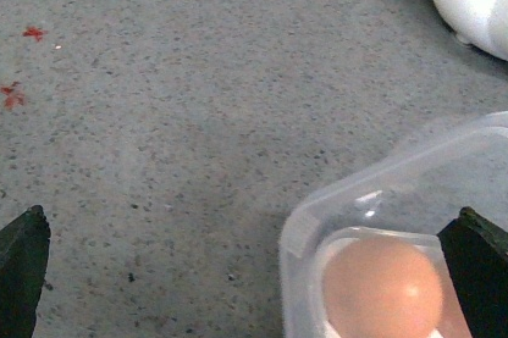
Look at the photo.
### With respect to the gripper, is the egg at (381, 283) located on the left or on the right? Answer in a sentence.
Aligning the TCP with the egg at (381, 283) requires a shift to the right.

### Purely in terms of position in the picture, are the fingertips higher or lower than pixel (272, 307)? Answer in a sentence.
The fingertips are higher in the picture.

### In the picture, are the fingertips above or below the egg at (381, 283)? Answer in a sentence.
The fingertips appear above the egg at (381, 283) in the picture.

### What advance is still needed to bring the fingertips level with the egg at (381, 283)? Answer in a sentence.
Projected onto the approach axis, the distance from the fingertips to the egg at (381, 283) comes to 3.7 centimeters.

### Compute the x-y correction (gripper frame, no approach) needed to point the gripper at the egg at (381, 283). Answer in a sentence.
To center the egg at (381, 283) on the tool axis, the gripper moves 5.1 centimeters to the right and 5.9 centimeters down.

